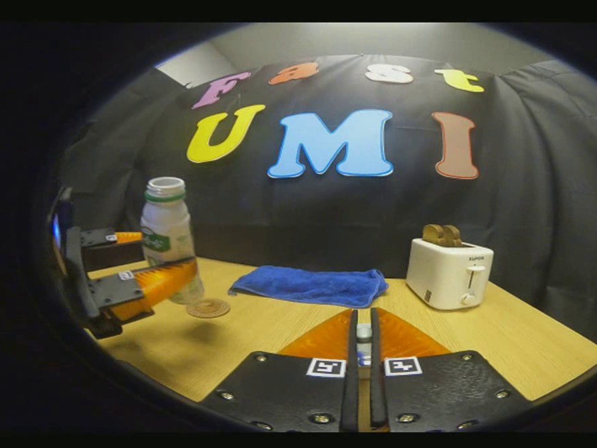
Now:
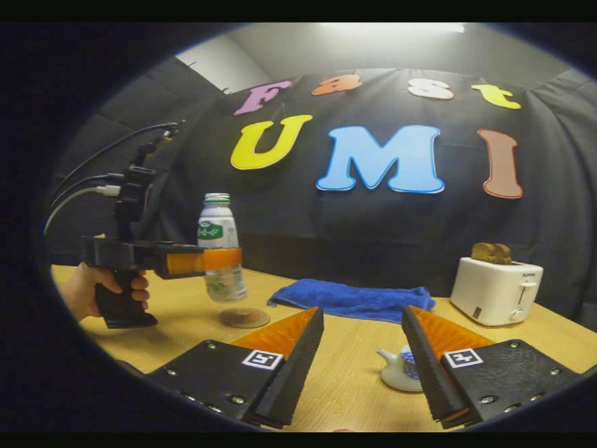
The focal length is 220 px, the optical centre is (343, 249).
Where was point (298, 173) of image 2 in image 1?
[250, 163]
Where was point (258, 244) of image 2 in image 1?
[214, 233]
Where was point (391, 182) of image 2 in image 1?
[340, 166]
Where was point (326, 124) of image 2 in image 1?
[278, 113]
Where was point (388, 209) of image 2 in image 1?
[338, 194]
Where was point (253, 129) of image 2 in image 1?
[209, 122]
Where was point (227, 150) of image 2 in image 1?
[183, 144]
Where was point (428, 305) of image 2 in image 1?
[379, 288]
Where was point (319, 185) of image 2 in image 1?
[270, 173]
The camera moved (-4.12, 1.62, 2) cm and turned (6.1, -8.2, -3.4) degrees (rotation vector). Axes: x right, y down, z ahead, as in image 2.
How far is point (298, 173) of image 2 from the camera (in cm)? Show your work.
In image 1: (250, 163)
Lens distortion: too large to triangulate
Estimated depth ≈ 63.2 cm
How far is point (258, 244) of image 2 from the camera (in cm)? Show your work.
In image 1: (214, 233)
Lens distortion: too large to triangulate
Estimated depth ≈ 68.8 cm
